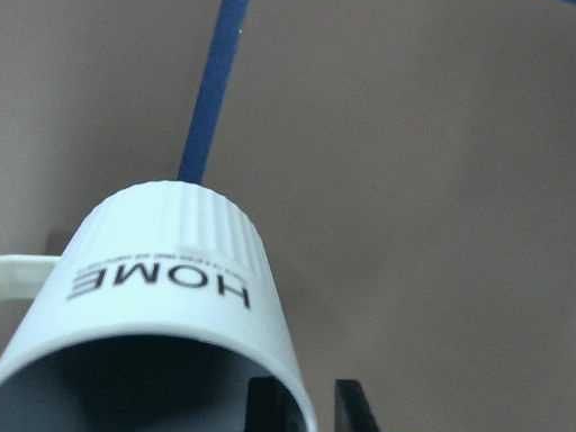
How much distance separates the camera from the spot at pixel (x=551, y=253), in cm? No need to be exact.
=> Maybe 25 cm.
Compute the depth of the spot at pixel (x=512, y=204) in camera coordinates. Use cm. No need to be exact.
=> About 25 cm from the camera.
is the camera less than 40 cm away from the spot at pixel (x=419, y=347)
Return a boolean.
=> True
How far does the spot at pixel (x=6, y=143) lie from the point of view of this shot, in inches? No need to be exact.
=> About 8 in from the camera.
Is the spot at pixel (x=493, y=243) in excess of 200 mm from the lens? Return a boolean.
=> True
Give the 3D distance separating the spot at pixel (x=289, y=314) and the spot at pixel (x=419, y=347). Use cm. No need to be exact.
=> About 7 cm.
